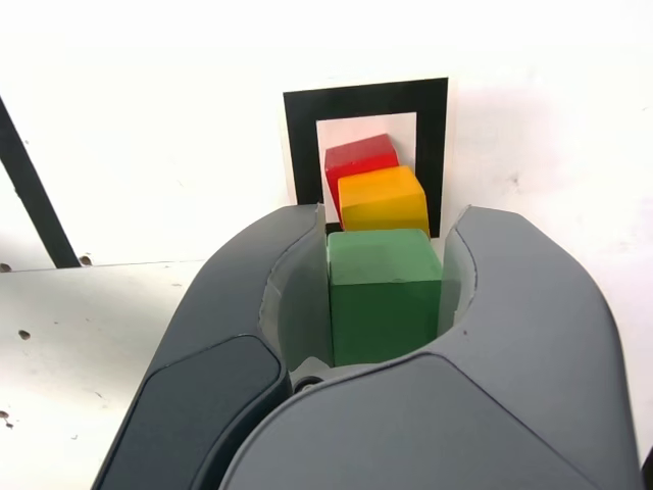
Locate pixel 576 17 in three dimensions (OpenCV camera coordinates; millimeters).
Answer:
(139, -125, 216)

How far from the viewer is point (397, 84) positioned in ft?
0.769

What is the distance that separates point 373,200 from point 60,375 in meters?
0.340

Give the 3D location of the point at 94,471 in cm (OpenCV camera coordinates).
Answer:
(-24.8, 24.5, 42.8)

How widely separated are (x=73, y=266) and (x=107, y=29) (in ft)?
0.565

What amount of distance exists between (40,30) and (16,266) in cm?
17.4

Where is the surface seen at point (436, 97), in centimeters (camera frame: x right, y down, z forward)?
(6.8, -8.9, 23.8)

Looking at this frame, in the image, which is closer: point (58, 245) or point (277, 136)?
point (277, 136)

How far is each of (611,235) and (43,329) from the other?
45.0cm

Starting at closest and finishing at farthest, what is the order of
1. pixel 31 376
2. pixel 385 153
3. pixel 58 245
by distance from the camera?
pixel 385 153
pixel 58 245
pixel 31 376

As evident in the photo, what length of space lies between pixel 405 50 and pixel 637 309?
274 millimetres

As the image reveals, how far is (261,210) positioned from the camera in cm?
27.5

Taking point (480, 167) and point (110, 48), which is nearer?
point (110, 48)

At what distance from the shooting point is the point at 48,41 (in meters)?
0.225

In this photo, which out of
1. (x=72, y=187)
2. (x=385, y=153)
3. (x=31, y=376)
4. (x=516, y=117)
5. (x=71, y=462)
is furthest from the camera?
(x=71, y=462)

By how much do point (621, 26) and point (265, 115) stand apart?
206 millimetres

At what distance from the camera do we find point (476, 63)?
0.749 ft

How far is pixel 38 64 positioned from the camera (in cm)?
23.1

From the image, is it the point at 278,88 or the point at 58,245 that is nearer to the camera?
the point at 278,88

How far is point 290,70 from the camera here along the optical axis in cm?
23.1

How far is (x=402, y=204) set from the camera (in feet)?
0.616

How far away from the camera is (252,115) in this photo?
0.244m

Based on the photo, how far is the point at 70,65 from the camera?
23.1 cm
